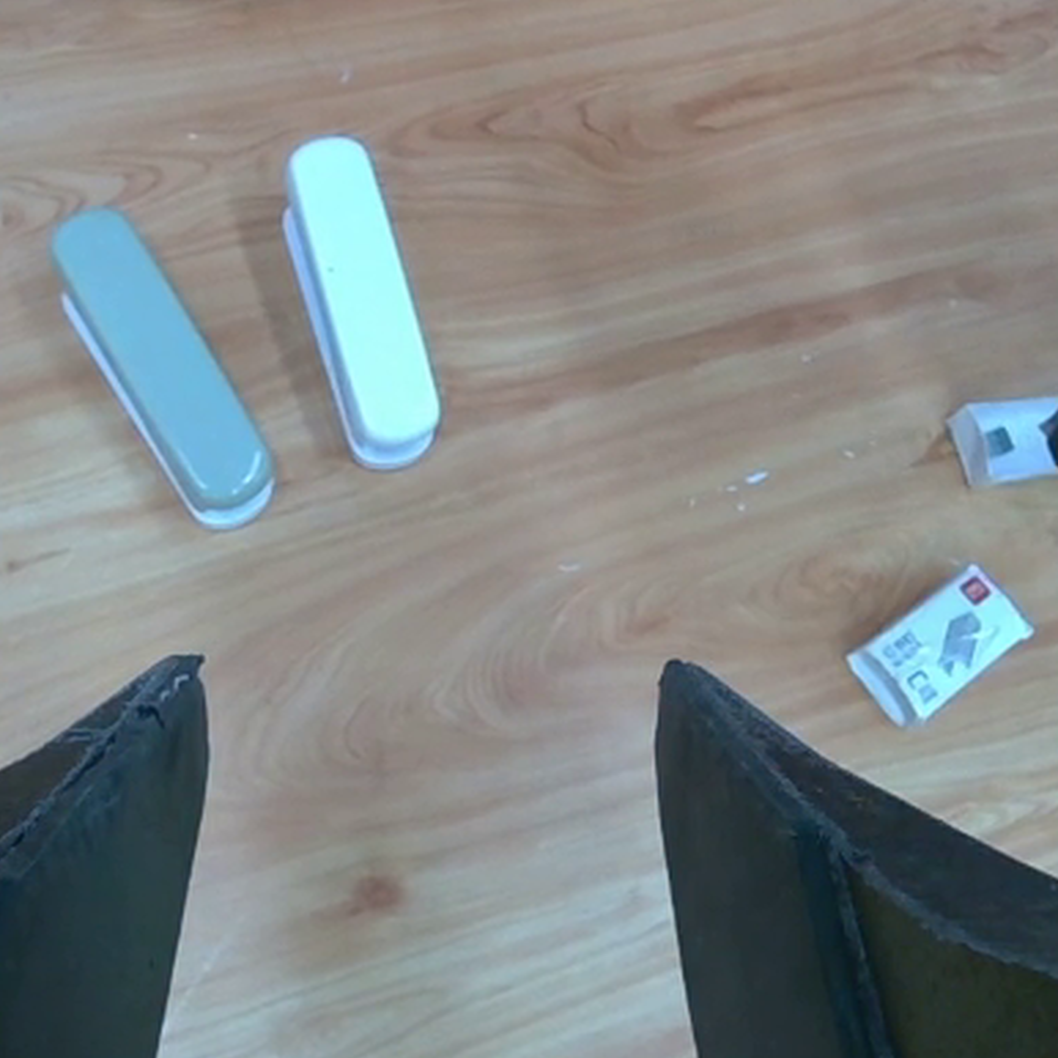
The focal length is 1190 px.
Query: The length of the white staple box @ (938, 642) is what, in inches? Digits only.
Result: 2.3
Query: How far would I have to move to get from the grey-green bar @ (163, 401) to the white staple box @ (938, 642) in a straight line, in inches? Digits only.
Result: 10.5
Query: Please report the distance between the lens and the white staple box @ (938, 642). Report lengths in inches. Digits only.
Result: 15.7
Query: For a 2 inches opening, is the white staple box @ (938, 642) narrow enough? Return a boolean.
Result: true
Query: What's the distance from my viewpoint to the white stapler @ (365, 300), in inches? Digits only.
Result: 15.0
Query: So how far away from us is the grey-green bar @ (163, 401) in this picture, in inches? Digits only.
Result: 14.4
